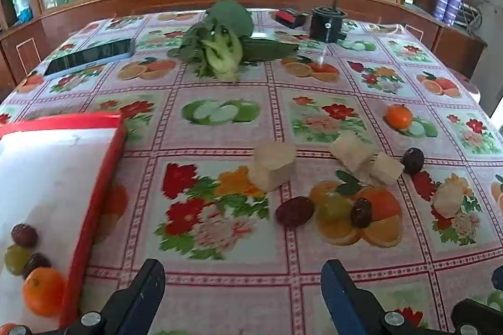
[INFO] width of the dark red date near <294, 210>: 1 inch.
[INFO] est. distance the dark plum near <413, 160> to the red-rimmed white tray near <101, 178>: 11 inches.
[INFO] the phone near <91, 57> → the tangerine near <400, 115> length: 19 inches.
